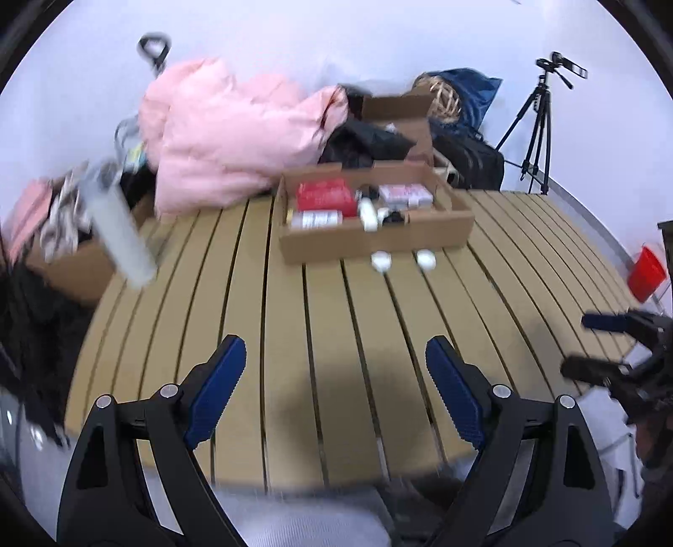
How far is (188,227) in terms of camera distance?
0.481 m

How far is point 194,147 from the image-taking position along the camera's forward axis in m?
0.423

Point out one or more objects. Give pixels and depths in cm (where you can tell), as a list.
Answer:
- red cup [645,269]
- shallow cardboard tray [379,241]: 37.4 cm
- tripod [542,122]

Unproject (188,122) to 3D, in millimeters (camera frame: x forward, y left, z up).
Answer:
(406, 296, 296)

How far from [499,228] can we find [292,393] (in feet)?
1.600

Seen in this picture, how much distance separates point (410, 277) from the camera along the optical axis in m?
0.367

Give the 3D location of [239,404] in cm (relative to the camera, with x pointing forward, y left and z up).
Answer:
(24.2, 10.4, -14.8)

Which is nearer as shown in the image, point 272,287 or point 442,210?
point 272,287

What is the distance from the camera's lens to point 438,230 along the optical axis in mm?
376

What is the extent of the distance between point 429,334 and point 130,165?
90.6 cm

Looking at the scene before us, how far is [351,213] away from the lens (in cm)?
44.6

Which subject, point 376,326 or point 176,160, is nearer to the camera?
point 376,326

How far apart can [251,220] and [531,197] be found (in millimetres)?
742

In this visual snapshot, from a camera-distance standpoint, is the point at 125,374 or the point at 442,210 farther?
the point at 442,210

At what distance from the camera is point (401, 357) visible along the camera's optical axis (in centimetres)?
28.0

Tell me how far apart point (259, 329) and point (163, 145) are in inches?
17.87

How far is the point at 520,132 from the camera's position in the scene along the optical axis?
0.931 metres

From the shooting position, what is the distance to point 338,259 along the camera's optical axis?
1.268 ft
